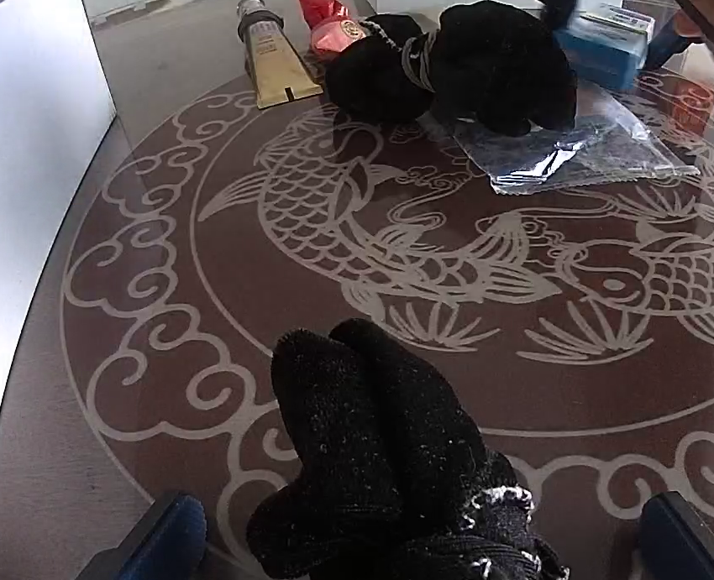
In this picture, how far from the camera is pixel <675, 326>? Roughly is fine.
Pixel <675, 326> sits about 14 cm away.
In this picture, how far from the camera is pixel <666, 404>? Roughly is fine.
Pixel <666, 404> sits about 12 cm away.
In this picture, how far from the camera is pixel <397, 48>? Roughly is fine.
Pixel <397, 48> sits about 20 cm away.
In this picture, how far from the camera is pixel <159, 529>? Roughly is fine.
Pixel <159, 529> sits about 9 cm away.
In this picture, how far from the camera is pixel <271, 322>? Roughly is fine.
Pixel <271, 322> sits about 15 cm away.
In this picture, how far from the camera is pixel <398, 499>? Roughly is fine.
Pixel <398, 499> sits about 8 cm away.
